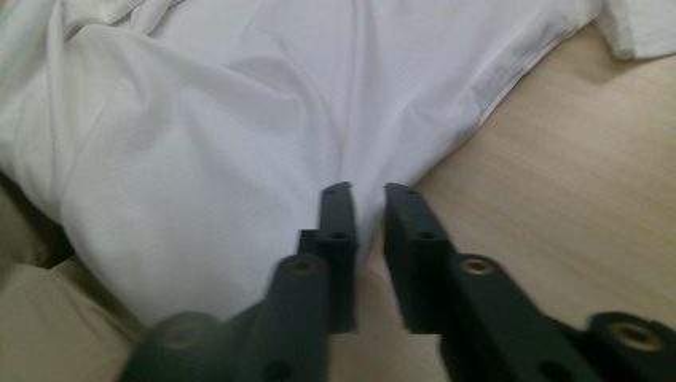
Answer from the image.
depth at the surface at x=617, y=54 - 193 mm
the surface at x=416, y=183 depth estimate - 145 mm
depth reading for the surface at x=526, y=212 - 142 mm
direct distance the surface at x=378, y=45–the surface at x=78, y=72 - 169 mm
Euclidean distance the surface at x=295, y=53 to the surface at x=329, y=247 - 151 mm
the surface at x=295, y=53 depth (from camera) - 195 mm
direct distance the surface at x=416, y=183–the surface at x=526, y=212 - 46 mm
